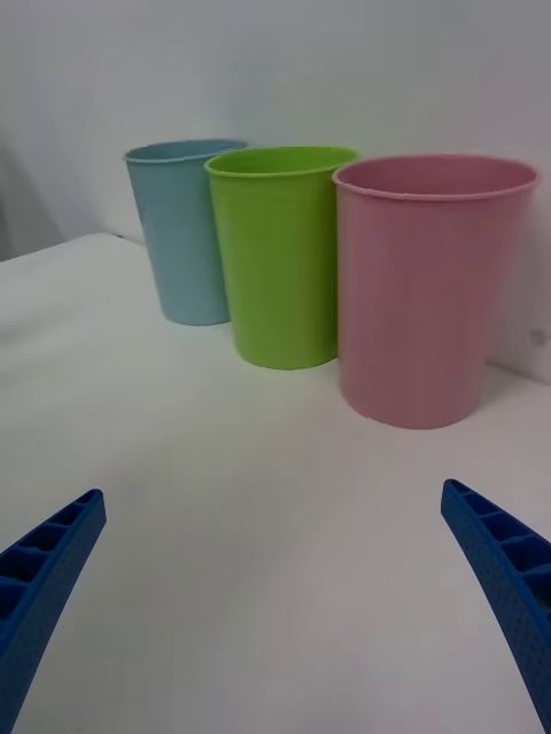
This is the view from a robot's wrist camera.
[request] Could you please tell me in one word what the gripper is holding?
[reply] Nothing
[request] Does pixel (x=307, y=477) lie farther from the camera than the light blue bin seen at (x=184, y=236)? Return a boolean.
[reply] False
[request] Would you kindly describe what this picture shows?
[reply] Three bins in light blue, green and pink stand in a row on a white surface against a pale wall, with two blue gripper fingers in the foreground.
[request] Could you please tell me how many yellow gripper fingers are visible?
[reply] Two, but they are blue, not yellow.
